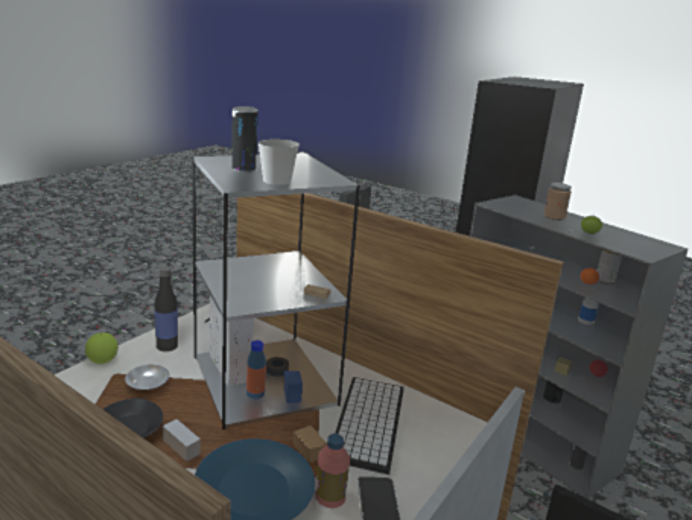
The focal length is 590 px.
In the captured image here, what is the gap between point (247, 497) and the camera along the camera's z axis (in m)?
1.12

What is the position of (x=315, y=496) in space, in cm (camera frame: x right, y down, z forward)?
(-6.1, 45.2, 115.2)

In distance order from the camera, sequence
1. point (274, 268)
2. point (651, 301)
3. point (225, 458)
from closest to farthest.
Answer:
point (225, 458) → point (274, 268) → point (651, 301)

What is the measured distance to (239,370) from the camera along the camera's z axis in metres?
1.42

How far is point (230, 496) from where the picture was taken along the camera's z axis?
112.2 centimetres

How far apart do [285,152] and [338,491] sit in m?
0.65

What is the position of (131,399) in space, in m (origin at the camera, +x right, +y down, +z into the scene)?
(-0.490, 0.317, 1.319)

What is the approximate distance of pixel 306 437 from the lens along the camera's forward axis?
1248 millimetres

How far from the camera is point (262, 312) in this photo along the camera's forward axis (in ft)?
4.03

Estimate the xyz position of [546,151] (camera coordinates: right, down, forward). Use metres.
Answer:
(0.915, -0.502, 2.762)

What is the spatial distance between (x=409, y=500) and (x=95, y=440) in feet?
2.55

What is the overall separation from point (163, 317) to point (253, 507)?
597mm

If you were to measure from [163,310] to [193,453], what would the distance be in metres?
0.43

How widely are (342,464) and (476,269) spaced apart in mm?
577

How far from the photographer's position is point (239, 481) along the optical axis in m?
1.16

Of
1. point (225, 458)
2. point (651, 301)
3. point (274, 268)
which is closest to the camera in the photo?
point (225, 458)

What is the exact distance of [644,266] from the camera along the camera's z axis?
2.21 meters

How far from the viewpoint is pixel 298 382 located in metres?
1.38

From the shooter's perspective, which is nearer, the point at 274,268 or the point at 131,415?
the point at 131,415

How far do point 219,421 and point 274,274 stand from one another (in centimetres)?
35.7

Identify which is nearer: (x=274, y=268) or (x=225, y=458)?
(x=225, y=458)

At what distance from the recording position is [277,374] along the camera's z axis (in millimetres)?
1481
